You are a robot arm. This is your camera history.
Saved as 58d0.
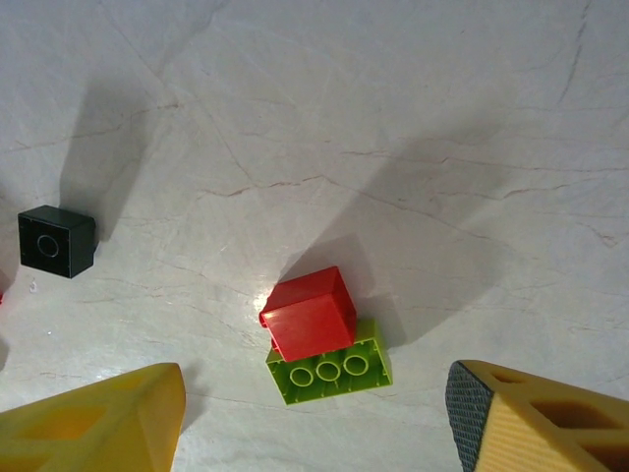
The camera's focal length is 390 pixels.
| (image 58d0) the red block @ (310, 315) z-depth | 19.1 centimetres. |
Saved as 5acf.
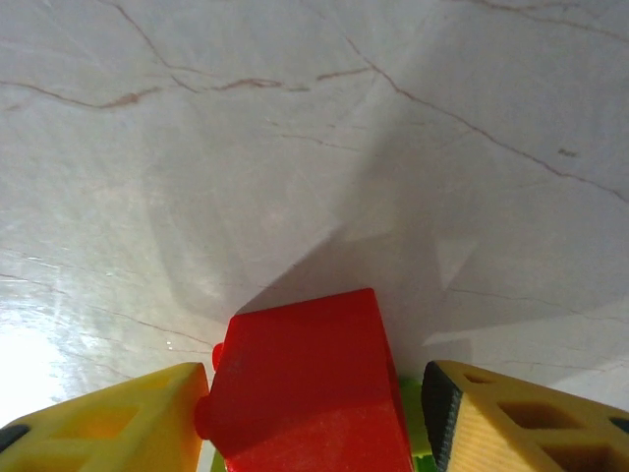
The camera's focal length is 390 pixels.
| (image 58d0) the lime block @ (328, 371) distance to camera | 21.8 centimetres. |
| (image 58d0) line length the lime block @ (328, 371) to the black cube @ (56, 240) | 16.7 centimetres. |
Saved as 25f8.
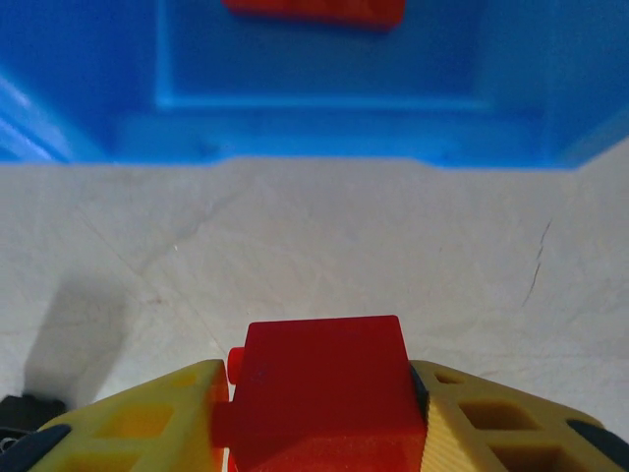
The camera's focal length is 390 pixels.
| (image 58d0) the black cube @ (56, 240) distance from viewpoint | 20.9 centimetres. |
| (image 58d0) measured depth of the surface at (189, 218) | 21.8 centimetres. |
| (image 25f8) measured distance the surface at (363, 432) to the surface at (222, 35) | 14.8 centimetres. |
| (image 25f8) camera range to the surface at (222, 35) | 15.2 centimetres. |
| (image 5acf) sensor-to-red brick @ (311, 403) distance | 7.2 centimetres. |
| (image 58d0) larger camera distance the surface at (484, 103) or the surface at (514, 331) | The surface at (514, 331). |
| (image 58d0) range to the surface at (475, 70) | 17.2 centimetres. |
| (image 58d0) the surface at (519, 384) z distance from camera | 7.5 centimetres. |
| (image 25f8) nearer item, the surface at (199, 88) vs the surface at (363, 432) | The surface at (363, 432). |
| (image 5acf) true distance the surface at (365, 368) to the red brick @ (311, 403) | 1.2 centimetres. |
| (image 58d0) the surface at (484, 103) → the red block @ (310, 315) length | 12.8 centimetres. |
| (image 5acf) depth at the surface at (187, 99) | 7.3 centimetres. |
